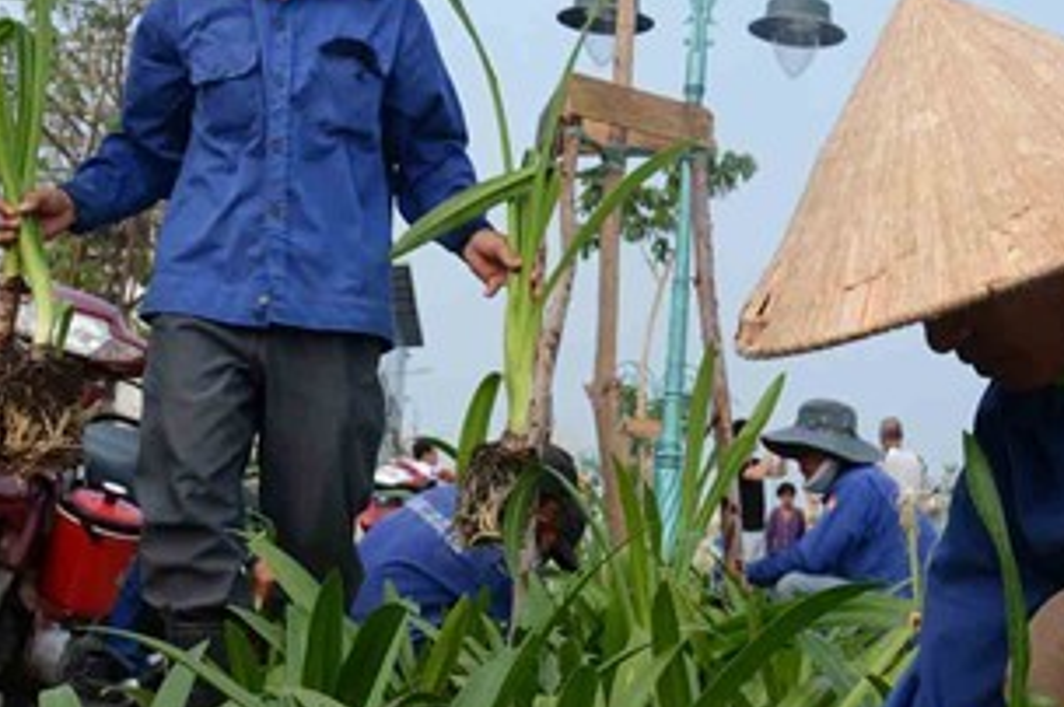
which is deeper the conical straw hat at pixel column 985, row 176 or the plant root clump at pixel column 12, row 411
Format: JSON
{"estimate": "plant root clump"}
which is deeper the surface at column 1020, row 201 or the surface at column 299, row 351
Format: JSON
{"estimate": "surface at column 299, row 351"}
which is deeper the surface at column 985, row 64 or the gray trousers at pixel column 218, row 442
Format: JSON
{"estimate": "gray trousers at pixel column 218, row 442"}
Less than 3 m from the camera: is that where the surface at column 988, row 250 is? Format: JSON
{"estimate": true}
How far is it from the gray trousers at pixel column 218, row 442 over to the conical straw hat at pixel column 985, row 176, in metres? Format: JSON
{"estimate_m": 1.79}
Using depth, how far is the plant root clump at pixel column 12, row 411 from the surface at column 985, row 64, in metres? Format: JSON
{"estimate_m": 1.88}
